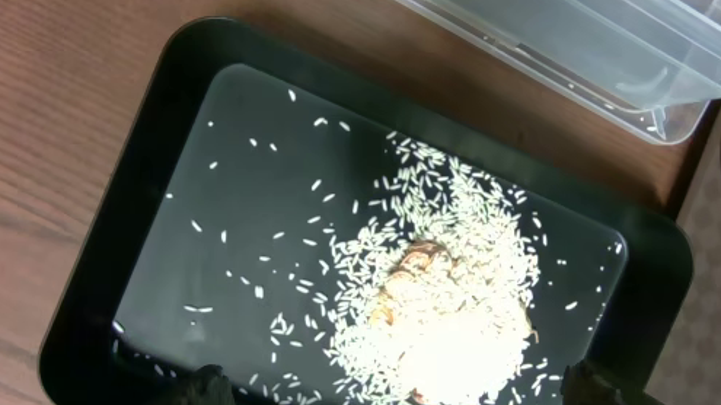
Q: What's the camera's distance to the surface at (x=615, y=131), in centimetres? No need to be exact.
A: 26 centimetres
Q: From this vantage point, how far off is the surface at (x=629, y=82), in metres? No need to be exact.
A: 0.25 metres
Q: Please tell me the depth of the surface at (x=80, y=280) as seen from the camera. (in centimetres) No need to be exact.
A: 22 centimetres
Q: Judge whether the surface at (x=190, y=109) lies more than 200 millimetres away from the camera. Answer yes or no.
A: Yes
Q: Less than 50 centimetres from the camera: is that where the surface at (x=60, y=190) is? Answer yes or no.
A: Yes
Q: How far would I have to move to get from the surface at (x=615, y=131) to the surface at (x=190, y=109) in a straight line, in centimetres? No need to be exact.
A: 23 centimetres
